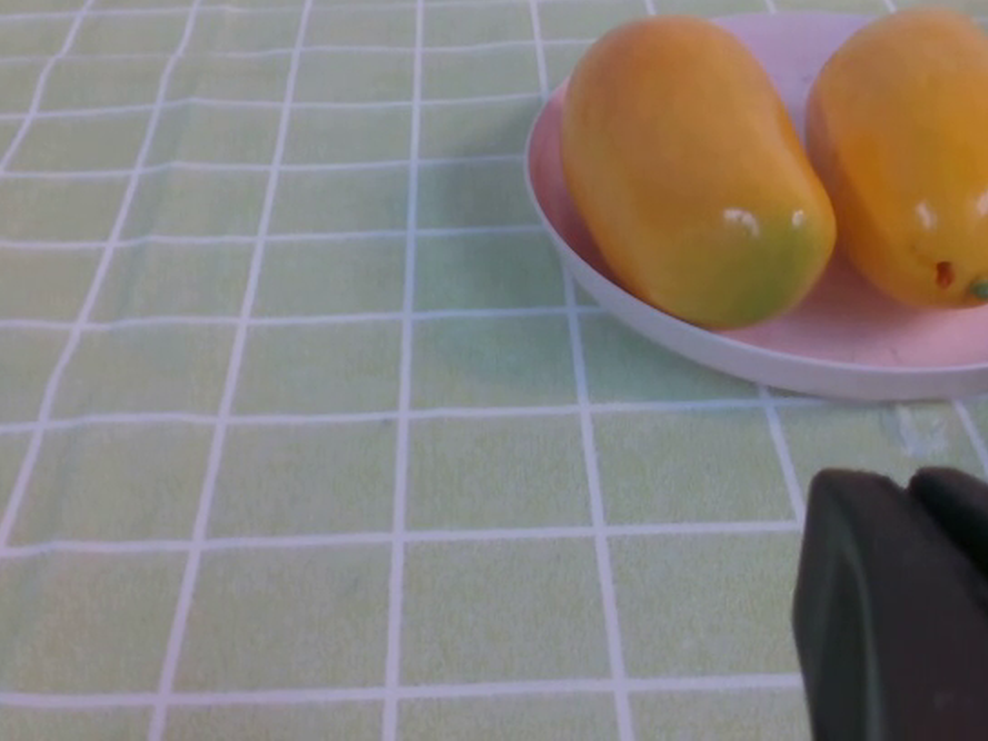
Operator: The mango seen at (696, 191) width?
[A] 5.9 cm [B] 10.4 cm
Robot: [A] 5.9 cm
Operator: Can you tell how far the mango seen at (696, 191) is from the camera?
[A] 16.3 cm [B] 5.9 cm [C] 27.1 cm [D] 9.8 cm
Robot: [C] 27.1 cm
